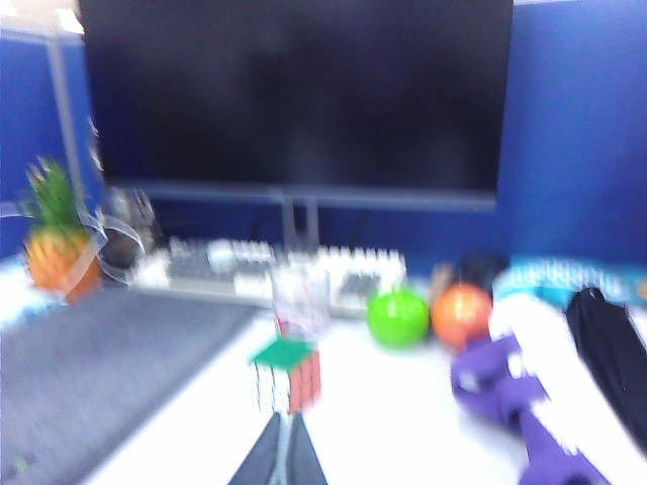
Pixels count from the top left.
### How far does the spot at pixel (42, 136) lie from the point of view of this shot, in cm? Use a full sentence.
Seen from the camera, the spot at pixel (42, 136) lies at a depth of 89.8 cm.

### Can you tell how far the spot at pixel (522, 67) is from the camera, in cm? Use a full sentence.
Relative to the camera, the spot at pixel (522, 67) sits at a depth of 64.5 cm.

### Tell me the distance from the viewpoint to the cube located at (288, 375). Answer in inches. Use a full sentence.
In camera coordinates, the cube located at (288, 375) has a depth of 17.1 in.

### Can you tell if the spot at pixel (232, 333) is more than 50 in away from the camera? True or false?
false

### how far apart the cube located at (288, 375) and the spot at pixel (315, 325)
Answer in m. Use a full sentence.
Measured in 3D, the distance from the cube located at (288, 375) to the spot at pixel (315, 325) is 0.162 m.

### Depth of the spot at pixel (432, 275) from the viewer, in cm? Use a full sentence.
The spot at pixel (432, 275) lies at roughly 77.2 cm from the camera.

